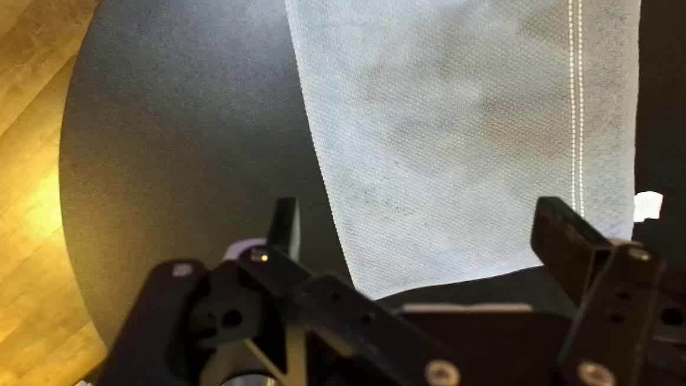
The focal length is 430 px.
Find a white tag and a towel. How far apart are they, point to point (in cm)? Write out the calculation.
White tag: at (647, 200), depth: about 50.1 cm
Towel: at (468, 55), depth: about 43.6 cm
Gap in the image plane: about 27.0 cm
Depth gap = 50.1 - 43.6 = 6.5 cm
Distance = sqrt(gap in the image plane^2 + depth gap^2) = sqrt(27.0^2 + 6.5^2) = 27.8 cm
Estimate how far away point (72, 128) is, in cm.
49.0
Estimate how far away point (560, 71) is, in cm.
43.9
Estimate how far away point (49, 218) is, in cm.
164.3
